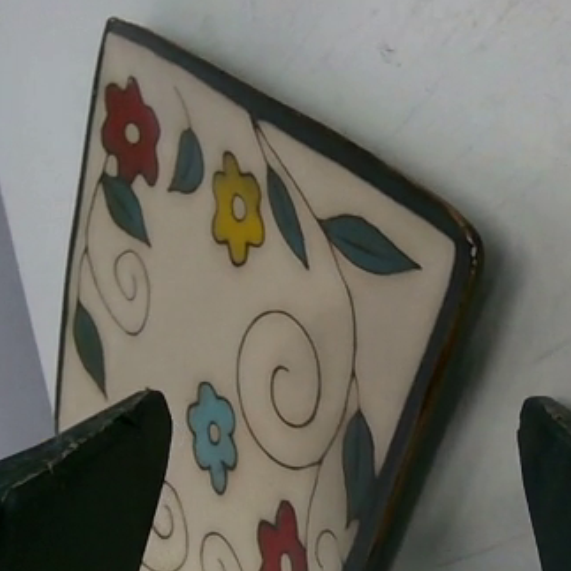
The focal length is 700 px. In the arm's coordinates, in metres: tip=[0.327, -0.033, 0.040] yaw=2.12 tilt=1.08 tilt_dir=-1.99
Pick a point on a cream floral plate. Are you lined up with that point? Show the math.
Cream floral plate: pixel (260, 276)
Spot straight below the gripper: (399, 400)
Gap right in the image ≈ -0.063 m
Gap up in the image ≈ 0.029 m
Image right, in the arm's axes = (cos(yaw), sin(yaw)) = (cos(2.12), sin(2.12)) = (-0.522, 0.853)
Image up, in the arm's axes = (-sin(yaw), cos(yaw)) = (-0.853, -0.522)
Move = gap right × image right + gap up × image up = -0.063 × (-0.522, 0.853) + 0.029 × (-0.853, -0.522) = (0.008, -0.069) m
New position = tip + move = (0.327, -0.033) + (0.008, -0.069) = (0.335, -0.102) m
Length of the move = √(0.008² + (-0.069)²) = 0.069 m
Lined up (within 0.02 m)? 0.069 ≥ 0.02, so no
